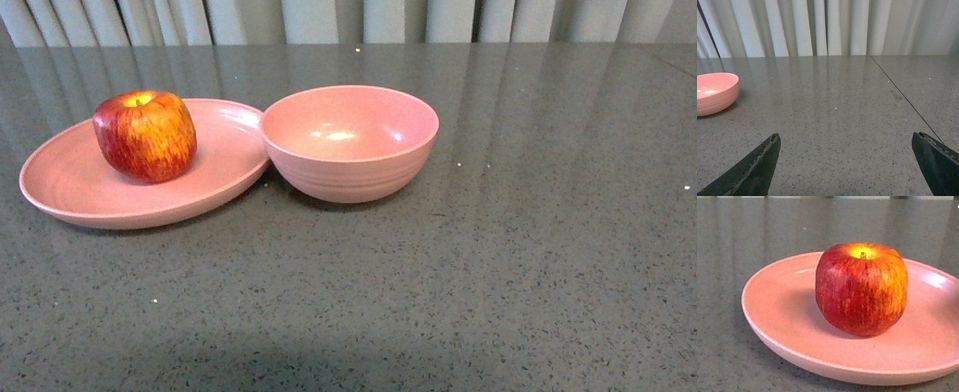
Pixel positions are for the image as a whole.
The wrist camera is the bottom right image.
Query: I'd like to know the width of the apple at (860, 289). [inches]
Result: 2.6 in.
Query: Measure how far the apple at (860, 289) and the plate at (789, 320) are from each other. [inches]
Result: 3.0 in.
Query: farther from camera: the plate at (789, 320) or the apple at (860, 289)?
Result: The plate.
